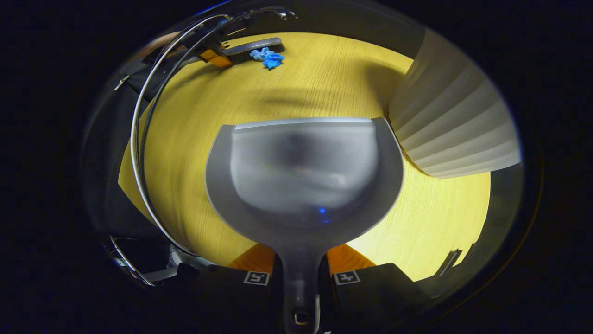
Query: How far does the camera sit from the dustpan at (304, 176)? Roughly is fine. Say it as you would aloud.
Result: fifteen centimetres
Query: What's the z-distance of the spot at pixel (370, 255) from the camera? Roughly is fine. Say it as you would aloud.
Result: fifteen centimetres
Query: Estimate the distance from the camera to the spot at pixel (318, 128). Roughly is fine. Say it as you would aloud.
Result: sixteen centimetres
Query: What's the distance from my viewpoint to the spot at pixel (281, 67)? Roughly is fine. Say it as you would aloud.
Result: twenty-two centimetres
Query: In the actual world, the spot at pixel (191, 125) is how far from the dustpan at (304, 176)? Roughly is fine. Say it as you would aloud.
Result: twenty-four centimetres
